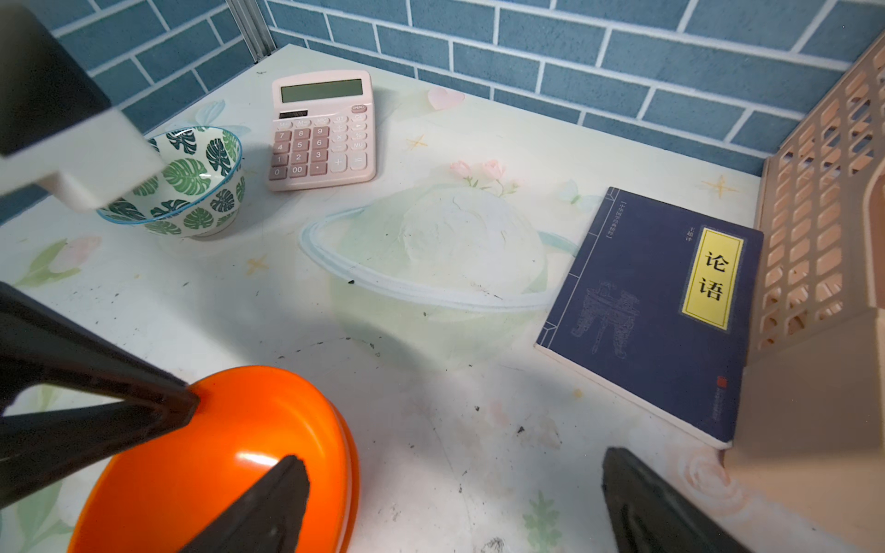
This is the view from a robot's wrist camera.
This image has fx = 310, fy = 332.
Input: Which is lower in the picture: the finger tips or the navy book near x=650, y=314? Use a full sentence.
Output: The finger tips are lower in the picture.
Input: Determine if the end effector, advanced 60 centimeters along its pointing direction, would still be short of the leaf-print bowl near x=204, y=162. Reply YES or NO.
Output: NO
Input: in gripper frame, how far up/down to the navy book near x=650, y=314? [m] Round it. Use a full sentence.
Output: The gripper's vertical error to the navy book near x=650, y=314, expressed in its own frame, is 0.04 meters down.
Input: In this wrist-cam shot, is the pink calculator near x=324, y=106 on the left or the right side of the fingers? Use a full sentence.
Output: Measured against the claw, the pink calculator near x=324, y=106 lies left.
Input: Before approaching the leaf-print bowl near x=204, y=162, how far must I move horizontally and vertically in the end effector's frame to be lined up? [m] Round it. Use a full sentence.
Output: In the gripper's frame, pointing the fingers straight at the leaf-print bowl near x=204, y=162 calls for a shift of 0.26 meters to the left and 0.05 meters up.
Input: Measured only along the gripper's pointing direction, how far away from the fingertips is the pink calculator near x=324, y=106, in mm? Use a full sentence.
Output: Along where the gripper points, the separation between its tips and the pink calculator near x=324, y=106 is 357 millimeters.
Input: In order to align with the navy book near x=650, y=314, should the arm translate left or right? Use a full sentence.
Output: For alignment with the navy book near x=650, y=314, the direction of travel is right.
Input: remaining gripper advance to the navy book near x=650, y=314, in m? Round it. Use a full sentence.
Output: Ignoring sideways offset, the navy book near x=650, y=314 is ahead of the fingertips along the gripper's pointing direction by 0.15 meters.
